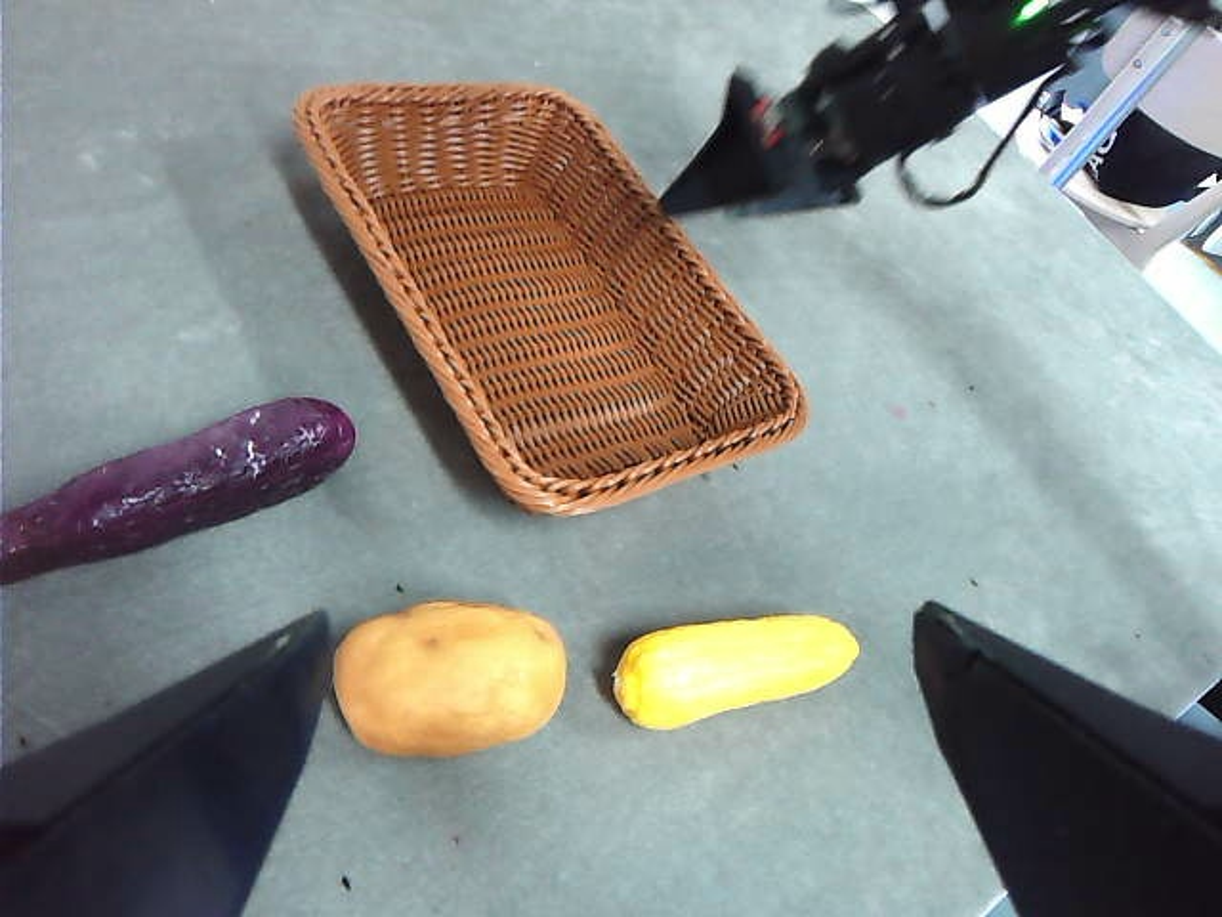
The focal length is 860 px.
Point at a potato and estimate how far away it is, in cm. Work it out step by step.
Pixel: (451, 677)
Edge pixels: (450, 600), (450, 755)
Apparent size = 755 - 600 = 155 px
Actual size ~ 5.9 cm
Distance from the camera = focal length * actual size / apparent size = 860 * 5.9 / 155 = 32.7 cm
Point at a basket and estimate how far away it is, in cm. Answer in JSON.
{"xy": [554, 287], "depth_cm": 55.2}
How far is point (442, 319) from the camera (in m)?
0.500
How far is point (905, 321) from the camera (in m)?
0.690
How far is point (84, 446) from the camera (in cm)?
38.6
